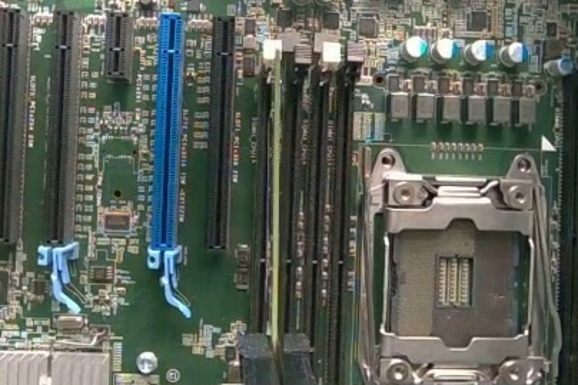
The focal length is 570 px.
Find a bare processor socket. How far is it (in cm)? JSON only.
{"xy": [449, 276], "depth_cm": 22.6}
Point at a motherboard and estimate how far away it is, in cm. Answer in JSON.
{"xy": [120, 206], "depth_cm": 22.4}
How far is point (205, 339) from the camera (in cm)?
22.4
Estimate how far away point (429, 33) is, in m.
0.230
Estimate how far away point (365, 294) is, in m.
0.224
